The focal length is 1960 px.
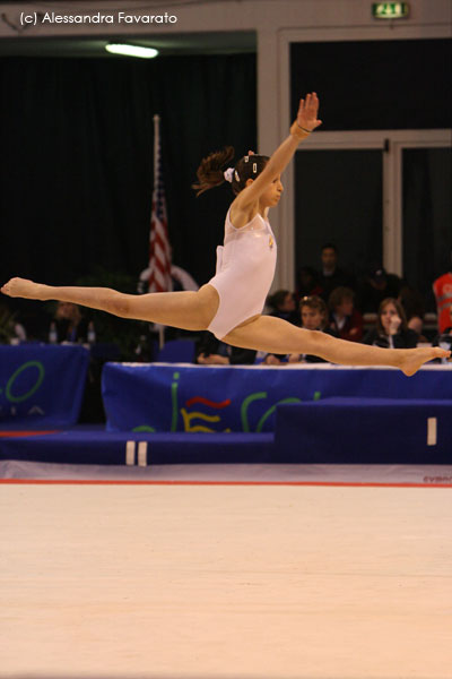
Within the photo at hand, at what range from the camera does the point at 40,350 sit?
18078 millimetres

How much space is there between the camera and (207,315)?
27.3ft

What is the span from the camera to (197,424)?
14.7 metres

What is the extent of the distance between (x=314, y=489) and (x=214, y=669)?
5359 mm

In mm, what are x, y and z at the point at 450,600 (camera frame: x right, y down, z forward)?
(849, 986, 7410)

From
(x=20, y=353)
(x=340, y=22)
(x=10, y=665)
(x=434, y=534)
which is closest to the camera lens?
(x=10, y=665)

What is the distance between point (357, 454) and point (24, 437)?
2358 millimetres

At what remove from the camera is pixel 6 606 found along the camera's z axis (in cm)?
732

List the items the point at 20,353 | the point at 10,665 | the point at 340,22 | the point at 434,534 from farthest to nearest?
the point at 340,22 > the point at 20,353 > the point at 434,534 > the point at 10,665

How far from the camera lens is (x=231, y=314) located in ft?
27.4

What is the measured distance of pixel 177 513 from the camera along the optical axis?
10242 millimetres

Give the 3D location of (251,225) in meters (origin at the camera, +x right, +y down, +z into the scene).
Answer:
(0.11, -0.49, 8.37)

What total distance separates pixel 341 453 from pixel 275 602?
18.4 feet

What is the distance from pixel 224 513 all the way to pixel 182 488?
4.36 ft

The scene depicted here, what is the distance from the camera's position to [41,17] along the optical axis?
2212cm

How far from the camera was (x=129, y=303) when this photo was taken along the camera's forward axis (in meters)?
8.31

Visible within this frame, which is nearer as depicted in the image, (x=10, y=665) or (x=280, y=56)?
(x=10, y=665)

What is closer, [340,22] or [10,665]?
[10,665]

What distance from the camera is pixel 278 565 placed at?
8359mm

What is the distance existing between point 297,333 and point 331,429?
461cm

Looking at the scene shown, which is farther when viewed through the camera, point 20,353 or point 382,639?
point 20,353

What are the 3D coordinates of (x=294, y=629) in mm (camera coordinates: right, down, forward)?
(238, 1007, 6801)

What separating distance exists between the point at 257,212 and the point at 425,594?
1852 mm
